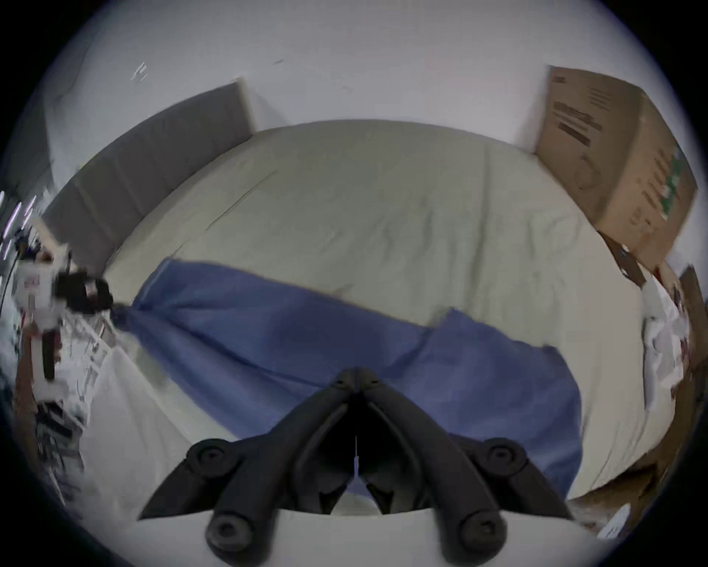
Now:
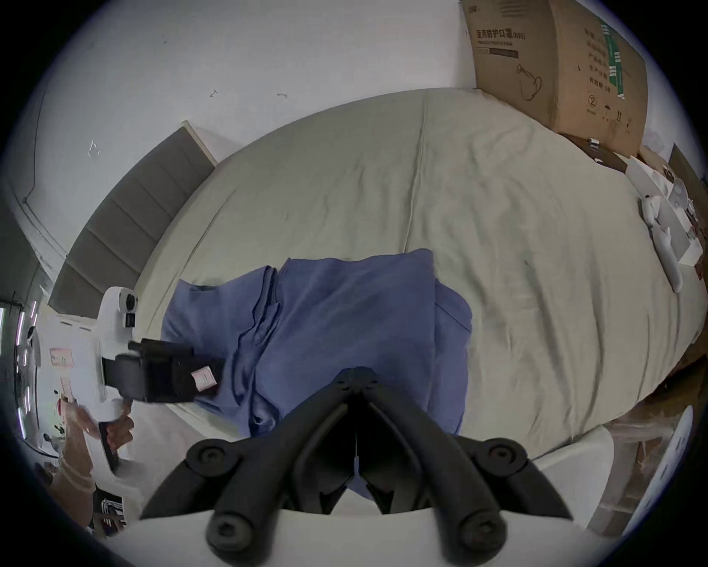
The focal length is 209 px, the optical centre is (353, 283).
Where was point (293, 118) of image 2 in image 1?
[349, 116]
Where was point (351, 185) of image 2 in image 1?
[417, 226]
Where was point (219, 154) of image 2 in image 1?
[262, 123]
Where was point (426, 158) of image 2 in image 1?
[491, 225]
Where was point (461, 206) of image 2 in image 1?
[516, 292]
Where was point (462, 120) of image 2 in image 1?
[522, 190]
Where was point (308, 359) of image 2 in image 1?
hidden
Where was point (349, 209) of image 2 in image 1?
[412, 255]
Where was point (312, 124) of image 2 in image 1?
[371, 131]
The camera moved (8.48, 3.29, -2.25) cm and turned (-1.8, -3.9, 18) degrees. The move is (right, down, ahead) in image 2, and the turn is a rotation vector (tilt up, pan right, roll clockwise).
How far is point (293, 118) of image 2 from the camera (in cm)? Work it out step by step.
In image 1: (349, 116)
Lens distortion: too large to triangulate
Depth ~ 82.8 cm
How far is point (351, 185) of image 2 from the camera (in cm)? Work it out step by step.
In image 1: (417, 226)
Lens distortion: small
Corrected for the turn = (417, 226) rotated by (1.8, 3.9, -18) degrees = (411, 198)
Disparity in x = 411 - 351 = 60 px
Pixels from centre = 411 - 353 = 58 px
Depth = (focal length * move right - pixels from centre * move ahead) / disparity = (209 * 8.48 - 58 * (-2.25)) / 60 = (1772.32 - (-130.5)) / 60 = 1902.82 / 60 = 31.7 cm
